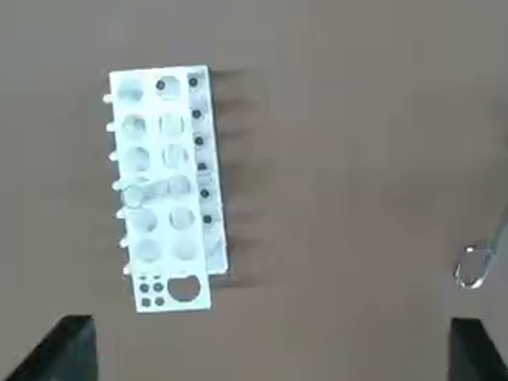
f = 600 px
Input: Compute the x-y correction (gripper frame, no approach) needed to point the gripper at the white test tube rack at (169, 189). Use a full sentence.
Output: The in-plane displacement from the gripper axis to the white test tube rack at (169, 189) amounts to 12.3 cm left and 5.0 cm down.
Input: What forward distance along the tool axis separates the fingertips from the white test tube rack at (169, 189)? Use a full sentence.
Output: The forward offset of the white test tube rack at (169, 189) from the gripper's fingertips along the tool axis is 37.7 cm.
